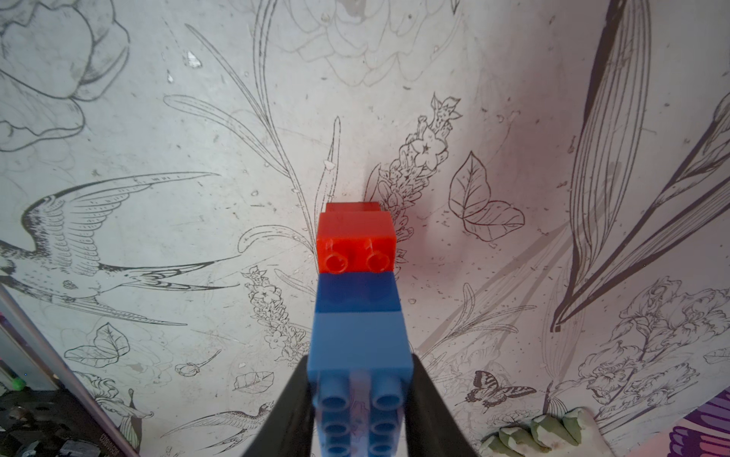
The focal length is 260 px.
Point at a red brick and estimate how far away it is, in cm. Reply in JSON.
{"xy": [356, 245], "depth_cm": 10.3}
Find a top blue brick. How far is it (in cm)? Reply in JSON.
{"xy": [360, 339], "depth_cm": 8.6}
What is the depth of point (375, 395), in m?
0.08
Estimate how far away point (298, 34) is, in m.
0.11
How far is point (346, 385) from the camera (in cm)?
7.8
